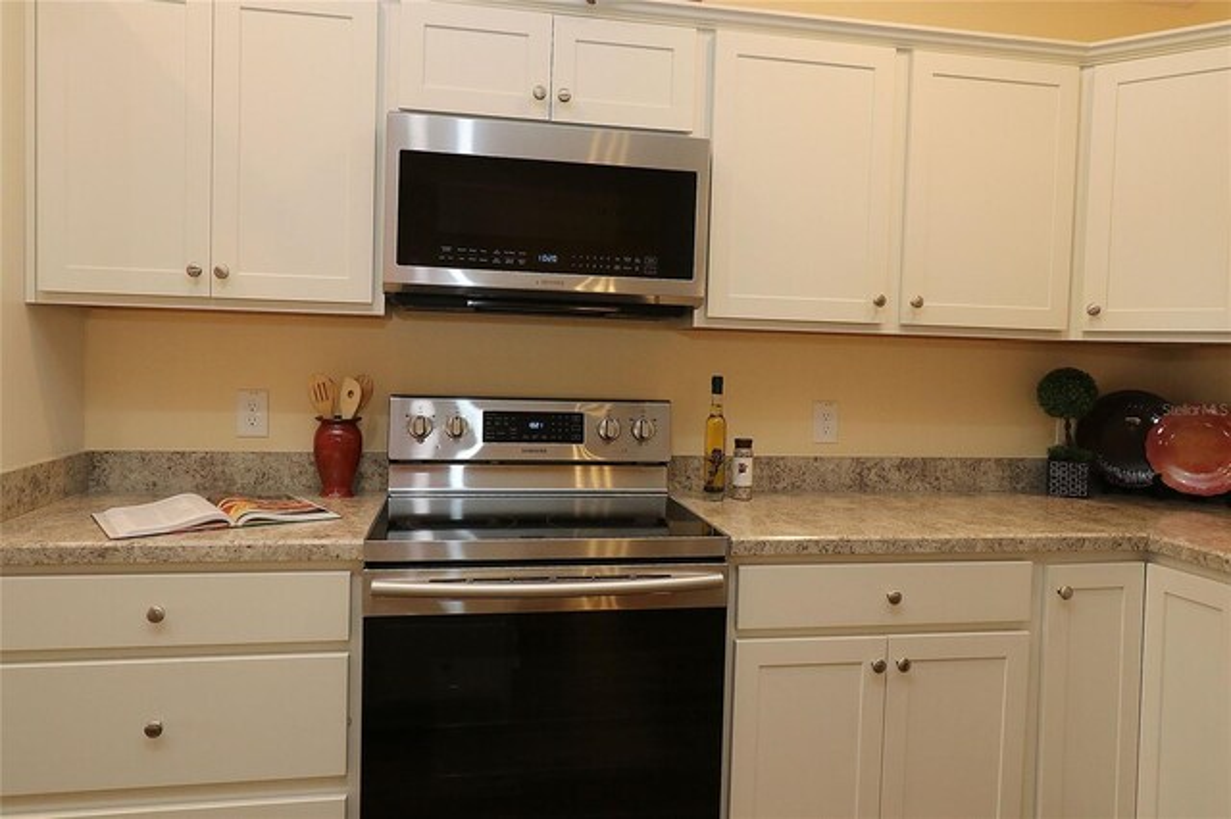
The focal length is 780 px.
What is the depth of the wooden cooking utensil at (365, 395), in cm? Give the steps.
Opposite edges: (361, 374), (360, 416)
Physical size: about 11.1 cm
Size in pixels = sqrt((361 - 360)^2 + (416 - 374)^2) = 42 px
Depth = focal length * physical size / size in pixels = 780 * 11.1 / 42 = 206.1 cm
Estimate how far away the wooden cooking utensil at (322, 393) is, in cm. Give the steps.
Opposite edges: (324, 374), (324, 417)
Physical size: about 11.1 cm
Size in pixels = 417 - 374 = 43 px
Depth = focal length * physical size / size in pixels = 780 * 11.1 / 43 = 201.3 cm
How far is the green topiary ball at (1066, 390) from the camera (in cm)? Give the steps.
Opposite edges: (1035, 393), (1099, 393)
Physical size: about 18.9 cm
Size in pixels = 1099 - 1035 = 64 px
Depth = focal length * physical size / size in pixels = 780 * 18.9 / 64 = 230.3 cm
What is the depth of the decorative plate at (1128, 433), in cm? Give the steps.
Opposite edges: (1126, 389), (1126, 490)
Physical size: about 29.9 cm
Size in pixels = 490 - 389 = 101 px
Depth = focal length * physical size / size in pixels = 780 * 29.9 / 101 = 230.9 cm
